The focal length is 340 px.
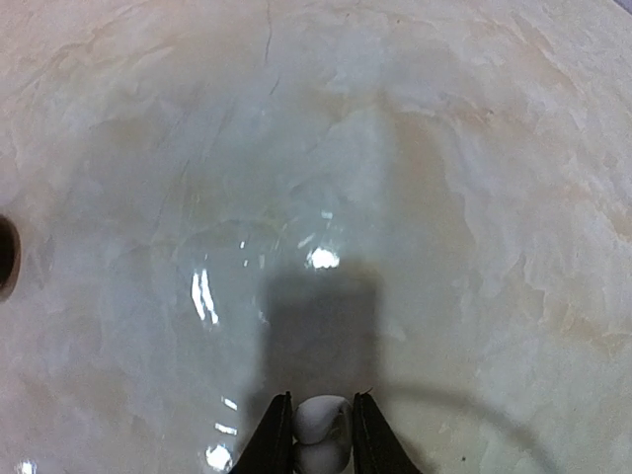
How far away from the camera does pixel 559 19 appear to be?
12.5cm

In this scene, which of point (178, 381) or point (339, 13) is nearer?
point (178, 381)

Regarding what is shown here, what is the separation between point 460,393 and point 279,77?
0.423ft

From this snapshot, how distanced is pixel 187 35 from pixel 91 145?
0.063 m

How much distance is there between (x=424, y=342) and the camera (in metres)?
0.100

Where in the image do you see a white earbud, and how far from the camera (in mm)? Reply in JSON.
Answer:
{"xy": [322, 433], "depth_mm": 86}

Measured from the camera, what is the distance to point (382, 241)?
10.6 centimetres

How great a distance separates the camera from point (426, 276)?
103mm

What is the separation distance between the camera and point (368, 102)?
0.114m

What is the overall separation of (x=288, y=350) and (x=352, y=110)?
84mm

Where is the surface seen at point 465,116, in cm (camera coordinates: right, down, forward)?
(5.6, -4.5, 11.3)

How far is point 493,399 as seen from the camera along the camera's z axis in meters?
0.096

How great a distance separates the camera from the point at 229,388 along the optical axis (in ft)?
0.322

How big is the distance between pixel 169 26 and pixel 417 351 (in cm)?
16.7

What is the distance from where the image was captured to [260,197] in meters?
0.108

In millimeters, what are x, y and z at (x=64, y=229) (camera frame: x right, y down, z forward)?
(-100, -2, 108)
